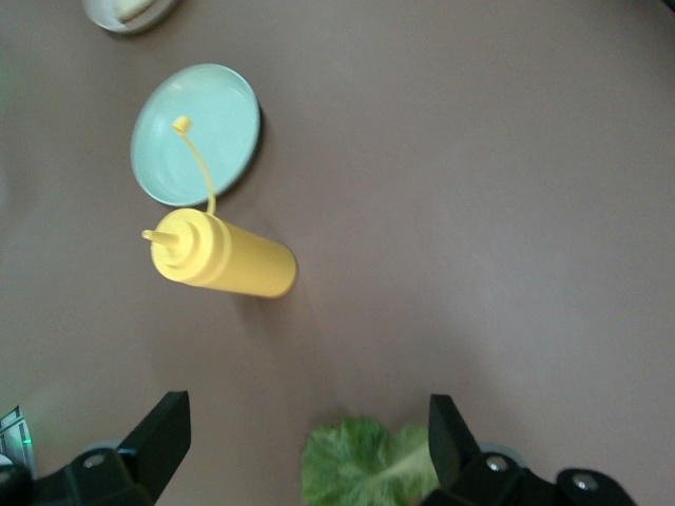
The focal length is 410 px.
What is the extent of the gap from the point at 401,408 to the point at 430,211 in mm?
206

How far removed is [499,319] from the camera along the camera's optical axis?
1.291 ft

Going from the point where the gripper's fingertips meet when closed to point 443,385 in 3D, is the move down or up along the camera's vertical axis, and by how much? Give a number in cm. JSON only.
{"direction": "down", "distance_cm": 6.8}

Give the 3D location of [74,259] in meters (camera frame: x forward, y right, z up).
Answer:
(0.595, -0.391, -0.007)

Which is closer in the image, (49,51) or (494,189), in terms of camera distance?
(494,189)

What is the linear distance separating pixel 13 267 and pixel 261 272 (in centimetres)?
49.6

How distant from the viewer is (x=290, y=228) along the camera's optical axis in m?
0.487

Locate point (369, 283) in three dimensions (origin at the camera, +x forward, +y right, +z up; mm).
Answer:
(443, 32, -31)

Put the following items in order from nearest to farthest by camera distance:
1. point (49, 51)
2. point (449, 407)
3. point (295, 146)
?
point (449, 407) → point (295, 146) → point (49, 51)

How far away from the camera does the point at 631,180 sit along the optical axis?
0.379 m

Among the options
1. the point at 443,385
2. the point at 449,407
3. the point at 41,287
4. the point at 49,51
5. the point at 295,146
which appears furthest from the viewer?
the point at 49,51

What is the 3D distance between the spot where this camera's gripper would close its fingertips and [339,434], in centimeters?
27.6

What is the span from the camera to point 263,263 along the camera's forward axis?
40.3 centimetres

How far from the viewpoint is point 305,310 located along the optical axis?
461mm

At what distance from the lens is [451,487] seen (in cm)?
9.4

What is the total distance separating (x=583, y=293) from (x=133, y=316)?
529 mm

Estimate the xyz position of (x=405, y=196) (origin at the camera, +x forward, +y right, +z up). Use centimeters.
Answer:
(44.8, 7.2, 6.4)

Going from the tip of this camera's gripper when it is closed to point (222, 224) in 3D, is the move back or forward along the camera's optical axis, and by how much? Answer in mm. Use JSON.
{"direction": "forward", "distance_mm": 186}

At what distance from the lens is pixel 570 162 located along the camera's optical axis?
39.9 centimetres

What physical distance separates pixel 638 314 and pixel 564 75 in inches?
9.73

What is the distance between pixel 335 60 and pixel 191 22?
0.856ft

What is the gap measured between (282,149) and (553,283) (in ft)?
1.124

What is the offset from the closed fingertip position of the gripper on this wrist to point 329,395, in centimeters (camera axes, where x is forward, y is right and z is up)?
(27.0, 0.0, -9.0)

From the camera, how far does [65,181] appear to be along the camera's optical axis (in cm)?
63.4

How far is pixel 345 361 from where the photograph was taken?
17.15 inches

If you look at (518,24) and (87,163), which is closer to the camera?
(518,24)

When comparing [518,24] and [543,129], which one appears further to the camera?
[518,24]
